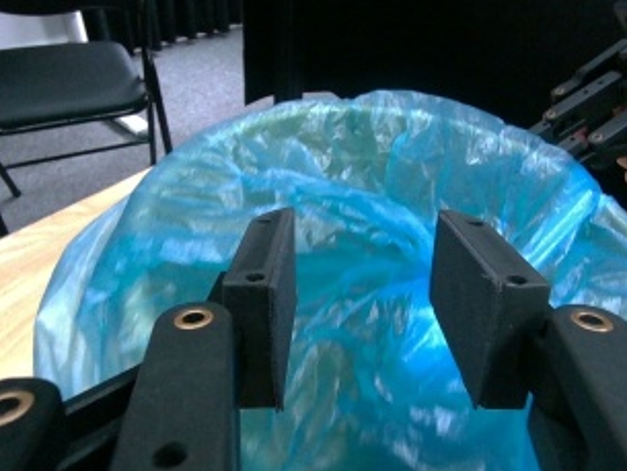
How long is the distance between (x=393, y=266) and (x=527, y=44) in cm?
122.0

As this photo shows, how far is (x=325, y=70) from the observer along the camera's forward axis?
5.337ft

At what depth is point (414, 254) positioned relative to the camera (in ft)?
0.525

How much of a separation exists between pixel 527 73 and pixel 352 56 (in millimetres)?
588

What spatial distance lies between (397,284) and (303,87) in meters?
1.543

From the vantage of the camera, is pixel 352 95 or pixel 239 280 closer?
pixel 239 280

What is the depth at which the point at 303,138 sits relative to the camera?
250mm

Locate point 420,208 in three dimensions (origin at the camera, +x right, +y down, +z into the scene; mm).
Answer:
(61, -15, 252)

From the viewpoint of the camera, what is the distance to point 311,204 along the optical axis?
16.7 cm

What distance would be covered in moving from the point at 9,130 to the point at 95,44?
1.334 ft

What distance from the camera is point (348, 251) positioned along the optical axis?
0.160 meters

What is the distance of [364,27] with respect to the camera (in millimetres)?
1430

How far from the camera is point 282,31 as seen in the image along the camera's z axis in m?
1.464

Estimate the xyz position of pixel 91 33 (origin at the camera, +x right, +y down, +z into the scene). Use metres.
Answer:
(-0.951, -0.864, 1.920)

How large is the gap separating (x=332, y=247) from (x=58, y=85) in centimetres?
112.0

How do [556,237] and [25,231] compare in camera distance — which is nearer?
[556,237]

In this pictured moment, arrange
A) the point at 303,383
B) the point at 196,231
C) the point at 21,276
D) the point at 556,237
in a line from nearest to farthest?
1. the point at 303,383
2. the point at 196,231
3. the point at 556,237
4. the point at 21,276

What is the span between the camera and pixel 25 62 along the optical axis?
1114 millimetres

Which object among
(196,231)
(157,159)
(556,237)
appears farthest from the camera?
(157,159)

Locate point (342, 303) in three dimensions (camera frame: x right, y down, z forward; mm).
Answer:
(10, 23, 153)

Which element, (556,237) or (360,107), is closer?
(556,237)

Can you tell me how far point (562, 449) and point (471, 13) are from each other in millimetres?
1351

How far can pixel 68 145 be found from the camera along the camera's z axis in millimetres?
1589
